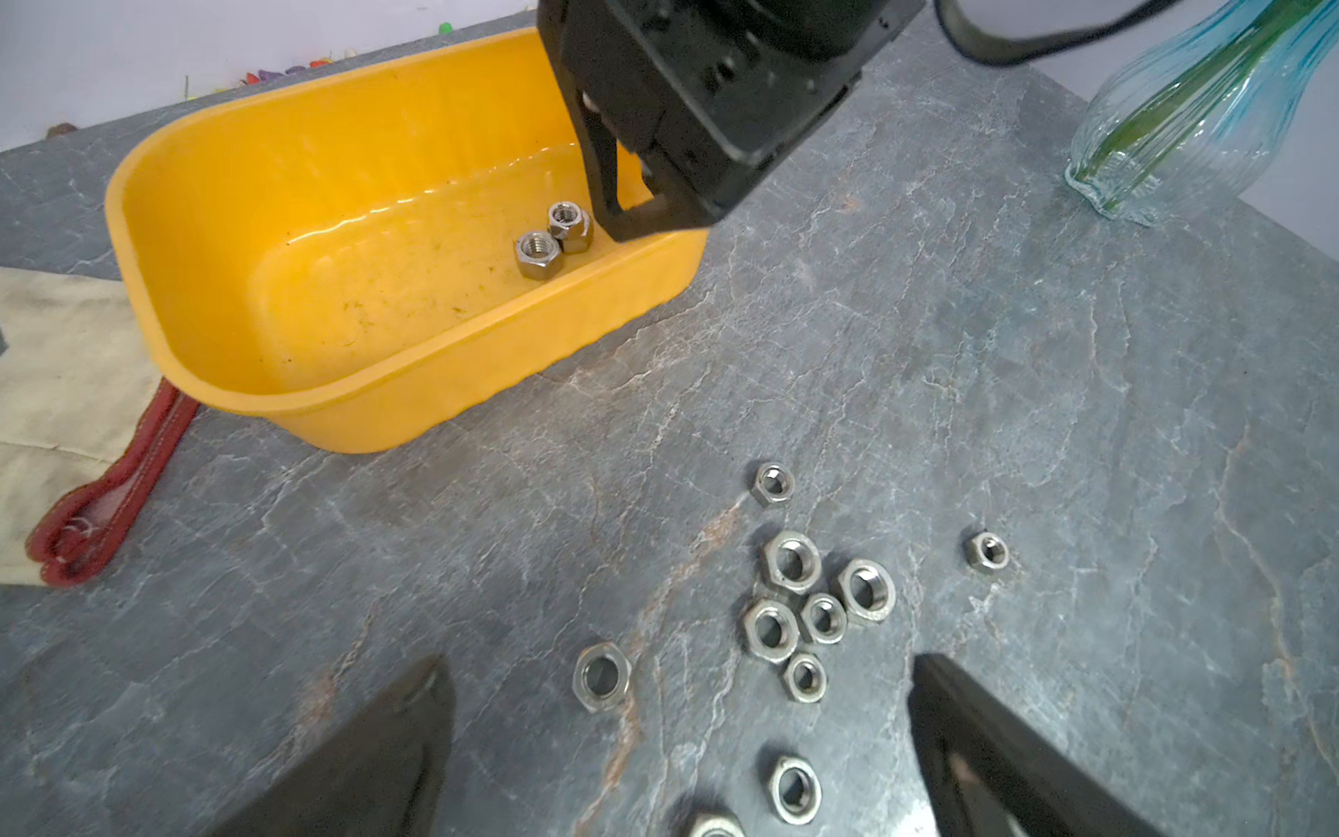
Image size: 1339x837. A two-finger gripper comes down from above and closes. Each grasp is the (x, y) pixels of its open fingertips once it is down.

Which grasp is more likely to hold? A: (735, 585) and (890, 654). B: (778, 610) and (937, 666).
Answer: A

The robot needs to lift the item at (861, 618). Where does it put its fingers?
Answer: [[713, 583], [914, 624]]

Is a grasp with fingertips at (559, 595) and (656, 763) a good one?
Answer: Yes

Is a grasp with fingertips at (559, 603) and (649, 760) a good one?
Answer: Yes

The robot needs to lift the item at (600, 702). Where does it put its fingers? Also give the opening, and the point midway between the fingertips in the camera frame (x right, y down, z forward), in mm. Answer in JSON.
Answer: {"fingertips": [[579, 618], [628, 740]], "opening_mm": 45, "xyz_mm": [-29, 98, 185]}

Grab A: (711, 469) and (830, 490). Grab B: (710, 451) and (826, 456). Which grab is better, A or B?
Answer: A

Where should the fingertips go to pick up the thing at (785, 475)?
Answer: [[725, 478], [815, 498]]

